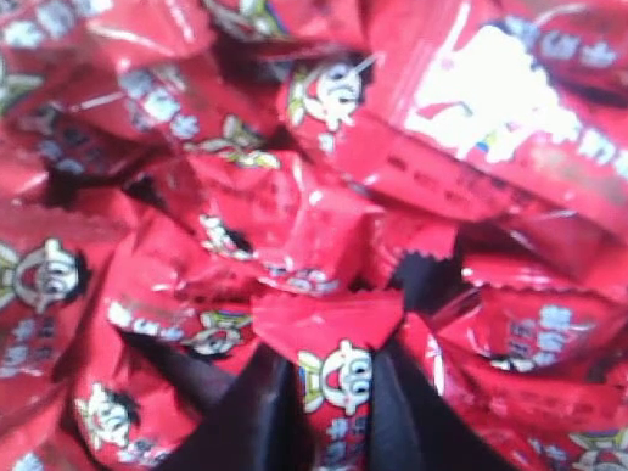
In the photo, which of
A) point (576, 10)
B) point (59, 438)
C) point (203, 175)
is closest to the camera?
point (576, 10)

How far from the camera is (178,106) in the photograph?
9.2cm

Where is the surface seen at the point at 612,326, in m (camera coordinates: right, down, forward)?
(0.047, 0.014, 0.094)

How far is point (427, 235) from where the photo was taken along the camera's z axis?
0.294 feet

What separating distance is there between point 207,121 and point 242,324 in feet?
0.137

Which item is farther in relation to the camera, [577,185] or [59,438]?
[59,438]

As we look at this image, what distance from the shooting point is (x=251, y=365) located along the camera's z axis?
0.339 ft

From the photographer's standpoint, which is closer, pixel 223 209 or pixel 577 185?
pixel 577 185

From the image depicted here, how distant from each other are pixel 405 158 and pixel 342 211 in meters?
0.017

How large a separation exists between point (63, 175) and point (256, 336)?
4.6 centimetres

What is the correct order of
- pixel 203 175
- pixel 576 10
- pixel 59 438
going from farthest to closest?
pixel 59 438
pixel 203 175
pixel 576 10

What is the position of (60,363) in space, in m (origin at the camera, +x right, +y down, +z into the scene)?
(-0.047, 0.024, 0.114)

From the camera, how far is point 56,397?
0.117m

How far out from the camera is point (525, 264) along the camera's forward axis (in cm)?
9.2

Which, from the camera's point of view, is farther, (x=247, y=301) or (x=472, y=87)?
(x=247, y=301)

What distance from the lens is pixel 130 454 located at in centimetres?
11.7

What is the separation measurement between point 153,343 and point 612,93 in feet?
0.297

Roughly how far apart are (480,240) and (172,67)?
0.172 ft

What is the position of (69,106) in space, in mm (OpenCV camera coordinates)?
(-37, -20, 93)

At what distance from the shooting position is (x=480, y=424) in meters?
0.109

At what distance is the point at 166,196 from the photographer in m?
0.106

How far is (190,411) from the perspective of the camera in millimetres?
117

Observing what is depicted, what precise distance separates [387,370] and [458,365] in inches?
0.71
